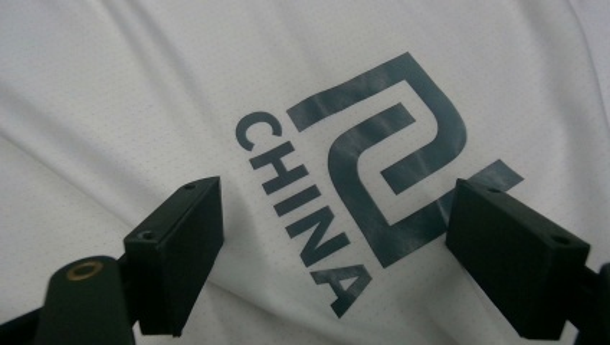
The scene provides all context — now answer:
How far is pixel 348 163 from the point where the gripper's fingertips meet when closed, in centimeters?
1.3

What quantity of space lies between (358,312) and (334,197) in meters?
0.038

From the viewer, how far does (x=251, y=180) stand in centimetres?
11.3

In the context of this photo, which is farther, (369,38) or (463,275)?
(369,38)

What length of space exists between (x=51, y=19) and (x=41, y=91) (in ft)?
0.124

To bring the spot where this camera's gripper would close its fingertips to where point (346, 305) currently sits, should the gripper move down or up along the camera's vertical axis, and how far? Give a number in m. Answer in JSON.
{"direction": "down", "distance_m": 0.036}

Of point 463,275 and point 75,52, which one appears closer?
point 463,275

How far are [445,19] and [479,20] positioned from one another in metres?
0.015

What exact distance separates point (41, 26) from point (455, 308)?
0.193 m

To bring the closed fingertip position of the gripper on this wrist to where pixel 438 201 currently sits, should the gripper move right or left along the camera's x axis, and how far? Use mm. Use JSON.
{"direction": "right", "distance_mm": 39}

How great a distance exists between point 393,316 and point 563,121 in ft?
0.340

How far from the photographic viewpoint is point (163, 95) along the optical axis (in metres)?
0.125

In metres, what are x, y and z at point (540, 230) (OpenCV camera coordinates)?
(0.047, 0.012, 0.062)

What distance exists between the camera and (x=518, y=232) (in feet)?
0.212

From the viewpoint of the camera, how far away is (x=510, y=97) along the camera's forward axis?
0.409 feet

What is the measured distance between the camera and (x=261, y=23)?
13.7 centimetres

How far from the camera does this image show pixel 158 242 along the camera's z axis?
5.8 centimetres

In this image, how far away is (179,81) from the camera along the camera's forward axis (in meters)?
0.127

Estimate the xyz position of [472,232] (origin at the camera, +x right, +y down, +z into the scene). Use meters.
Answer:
(0.043, 0.015, 0.079)

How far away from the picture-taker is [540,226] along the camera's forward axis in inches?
2.48

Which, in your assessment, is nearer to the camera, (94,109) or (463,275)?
(463,275)

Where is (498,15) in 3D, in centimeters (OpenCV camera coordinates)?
(8.6, -7.0, 13.8)

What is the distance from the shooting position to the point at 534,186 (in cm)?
11.2

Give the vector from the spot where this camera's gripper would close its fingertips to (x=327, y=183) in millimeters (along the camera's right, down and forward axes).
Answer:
(-1, -3, 1)
